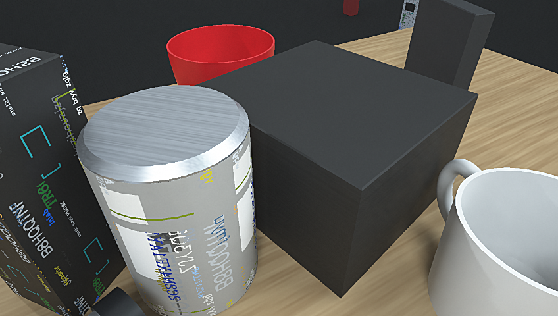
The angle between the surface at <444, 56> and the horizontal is 90°.
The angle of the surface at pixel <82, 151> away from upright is 45°.
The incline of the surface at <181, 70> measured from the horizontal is 87°.
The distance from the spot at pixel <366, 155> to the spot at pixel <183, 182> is 88 millimetres.
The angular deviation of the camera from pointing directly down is 52°.
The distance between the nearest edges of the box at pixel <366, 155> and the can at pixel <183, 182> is 9 millimetres.
